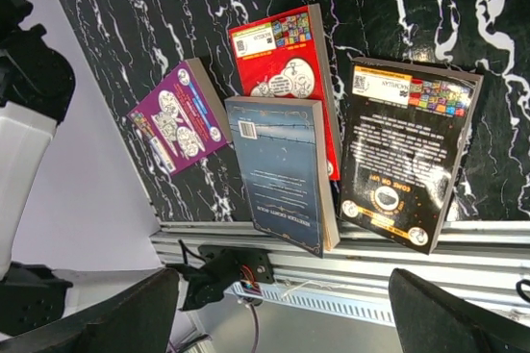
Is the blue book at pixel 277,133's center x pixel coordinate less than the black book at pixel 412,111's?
yes
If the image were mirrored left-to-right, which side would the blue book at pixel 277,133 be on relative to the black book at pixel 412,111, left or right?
right
